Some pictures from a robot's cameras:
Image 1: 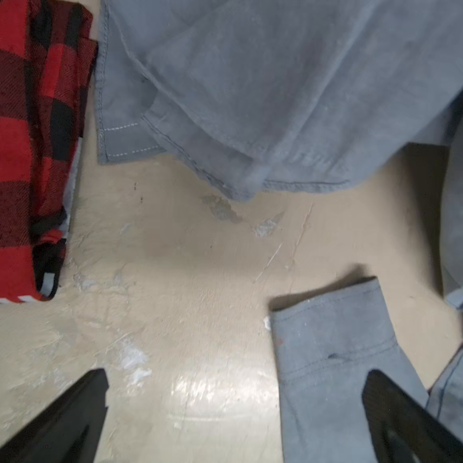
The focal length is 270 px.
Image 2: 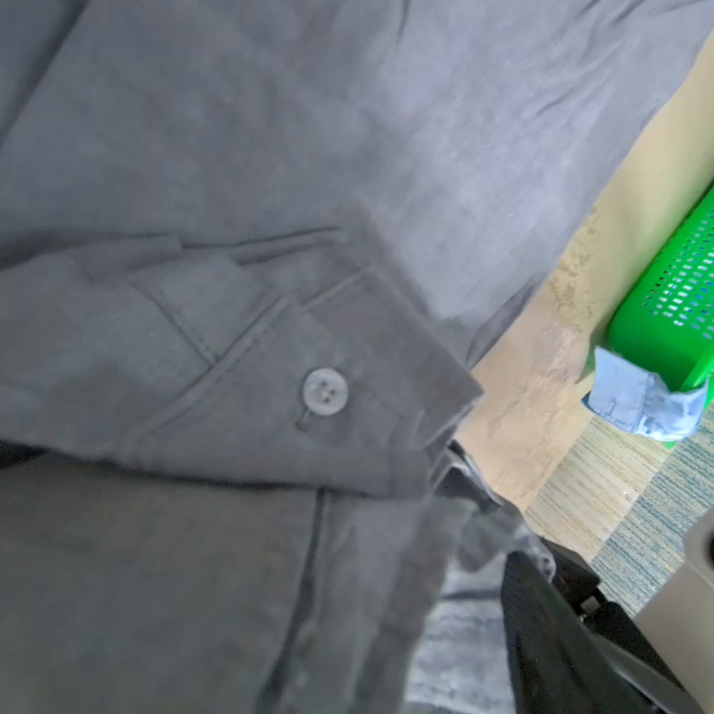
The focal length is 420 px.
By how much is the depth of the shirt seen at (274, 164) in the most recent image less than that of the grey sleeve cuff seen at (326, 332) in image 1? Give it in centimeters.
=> 8.3 centimetres
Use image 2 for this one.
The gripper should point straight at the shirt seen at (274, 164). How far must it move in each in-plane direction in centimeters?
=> 3.4 centimetres left, 7.4 centimetres up
